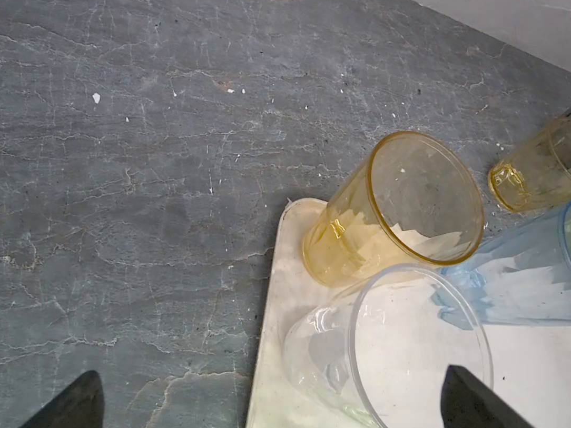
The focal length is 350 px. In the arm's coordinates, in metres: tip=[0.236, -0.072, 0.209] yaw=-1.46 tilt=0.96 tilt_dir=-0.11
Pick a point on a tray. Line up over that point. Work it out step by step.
Tray: pixel (551, 367)
Spot straight below the gripper: (194, 386)
Error right in the image ≈ 0.360 m
Error up in the image ≈ 0.014 m
Image right, in the arm's axes = (cos(yaw), sin(yaw)) = (cos(-1.46), sin(-1.46)) = (0.111, -0.994)
Image up, in the arm's axes = (-sin(yaw), cos(yaw)) = (0.994, 0.111)
Move = error right × image right + error up × image up = 0.360 × (0.111, -0.994) + 0.014 × (0.994, 0.111) = (0.054, -0.356) m
Goal = tip + move = (0.236, -0.072) + (0.054, -0.356) = (0.290, -0.428) m
Distance to move = √(0.054² + (-0.356)²) = 0.360 m
Lined up before moving (within 0.02 m)? 0.360 ≥ 0.02, so no
